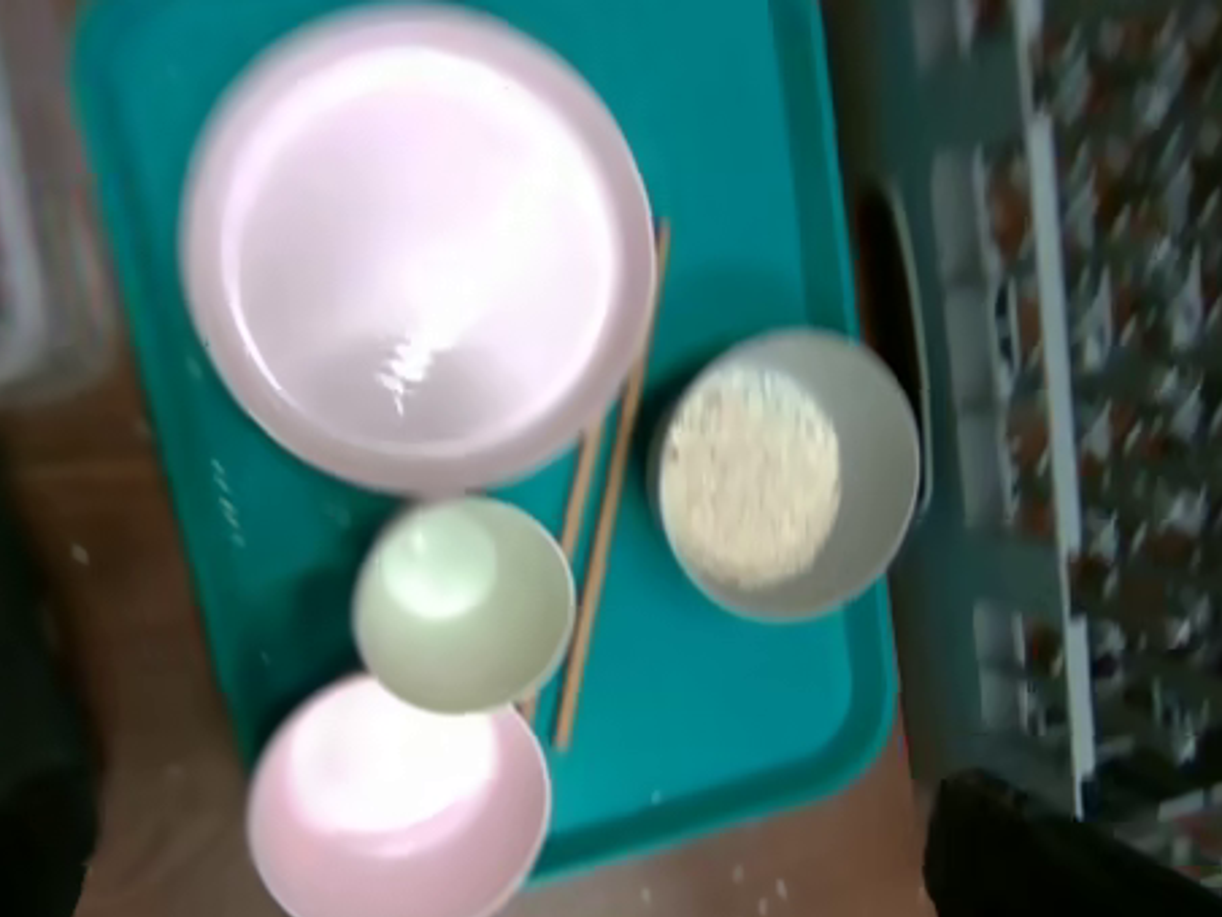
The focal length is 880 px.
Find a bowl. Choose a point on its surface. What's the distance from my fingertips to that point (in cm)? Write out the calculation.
Where the fingertips would meet: at (505, 800), depth ≈ 9.5 cm
Bowl: at (396, 788), depth ≈ 38.6 cm
Ahead = object depth - fingertip depth = 38.6 - 9.5 = 29.1 cm
Right of the fingertips ≈ -5.1 cm
Down from the fingertips ≈ 9.8 cm
Total distance = √(ahead² + right² + down²) = √(29.1² + (-5.1)² + 9.8²) = 31.1 cm
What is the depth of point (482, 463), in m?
0.368
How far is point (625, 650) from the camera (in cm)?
40.8
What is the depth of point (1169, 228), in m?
0.427
